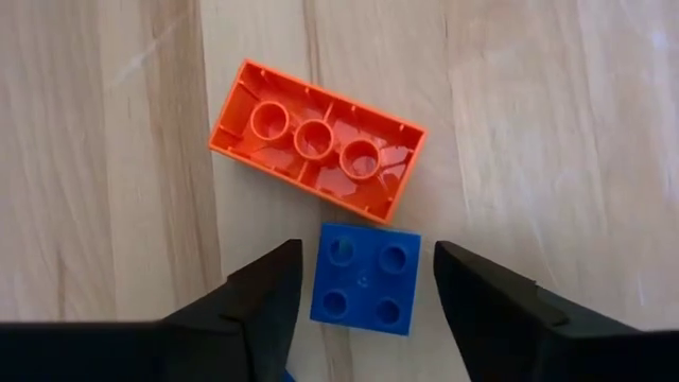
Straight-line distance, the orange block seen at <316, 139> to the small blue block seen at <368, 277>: 5 centimetres.
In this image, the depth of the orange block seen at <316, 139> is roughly 11 centimetres.
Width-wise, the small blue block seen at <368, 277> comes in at 3 centimetres.
